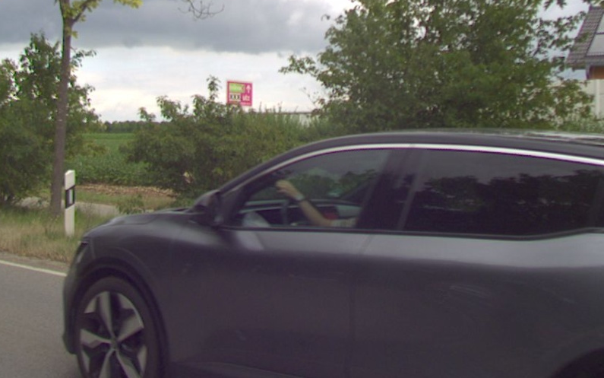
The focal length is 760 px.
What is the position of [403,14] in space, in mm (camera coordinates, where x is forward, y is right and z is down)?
(8559, 1147, -1937)

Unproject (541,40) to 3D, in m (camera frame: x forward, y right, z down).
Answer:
(8.77, 2.73, -1.66)

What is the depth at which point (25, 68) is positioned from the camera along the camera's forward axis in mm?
12544

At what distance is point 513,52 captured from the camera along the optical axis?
8399 millimetres

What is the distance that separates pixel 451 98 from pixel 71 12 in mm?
6502

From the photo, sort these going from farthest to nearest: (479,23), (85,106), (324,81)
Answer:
1. (85,106)
2. (324,81)
3. (479,23)

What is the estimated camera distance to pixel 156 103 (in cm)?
1023

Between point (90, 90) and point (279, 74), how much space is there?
6.22m

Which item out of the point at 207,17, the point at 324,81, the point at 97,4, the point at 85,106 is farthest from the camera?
the point at 85,106

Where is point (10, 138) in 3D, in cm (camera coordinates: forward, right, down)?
(1228, -485, -82)

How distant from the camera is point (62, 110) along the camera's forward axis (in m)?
11.8

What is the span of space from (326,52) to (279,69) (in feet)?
1.89

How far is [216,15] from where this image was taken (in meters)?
11.5

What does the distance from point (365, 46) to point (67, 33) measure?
5.75 metres

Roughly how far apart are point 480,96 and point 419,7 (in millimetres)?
1260

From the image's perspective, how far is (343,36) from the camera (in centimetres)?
862

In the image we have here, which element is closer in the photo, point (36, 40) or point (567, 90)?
point (567, 90)

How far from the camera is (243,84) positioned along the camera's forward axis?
17.4 metres

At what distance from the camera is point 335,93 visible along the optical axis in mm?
9497

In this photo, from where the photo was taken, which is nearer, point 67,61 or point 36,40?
point 67,61

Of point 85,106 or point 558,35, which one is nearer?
point 558,35

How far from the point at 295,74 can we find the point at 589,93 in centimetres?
312

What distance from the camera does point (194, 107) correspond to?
34.0ft
